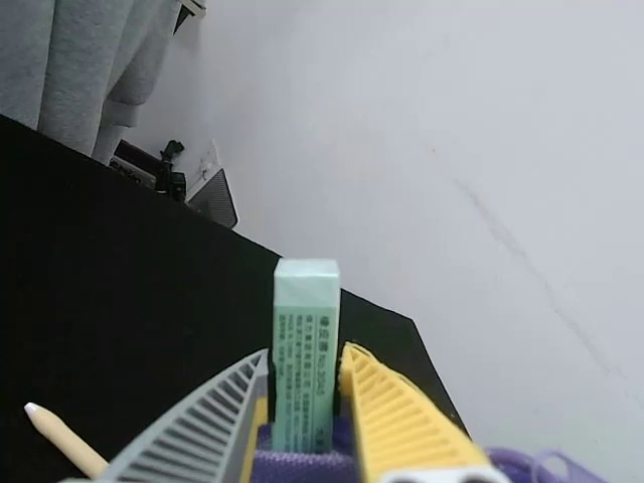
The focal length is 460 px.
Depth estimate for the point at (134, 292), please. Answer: 37.3 centimeters
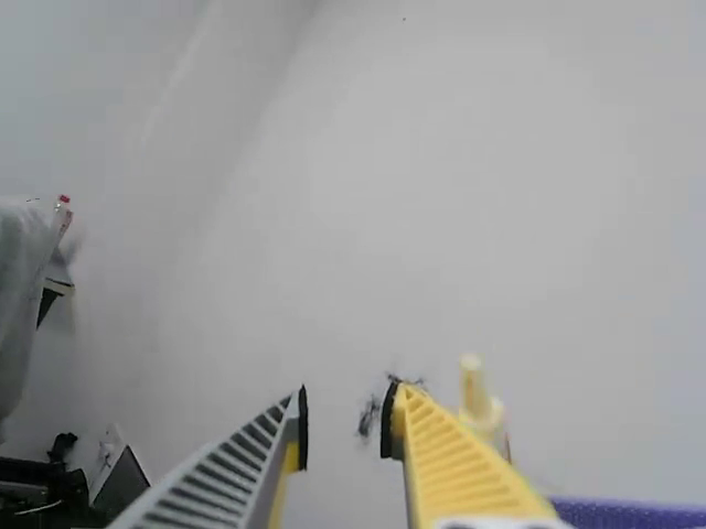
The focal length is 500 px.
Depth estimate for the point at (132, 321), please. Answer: 145.0 centimeters
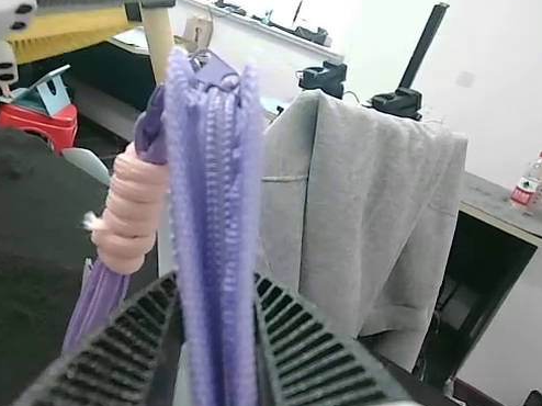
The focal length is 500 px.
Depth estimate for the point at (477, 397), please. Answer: 155.7 centimeters
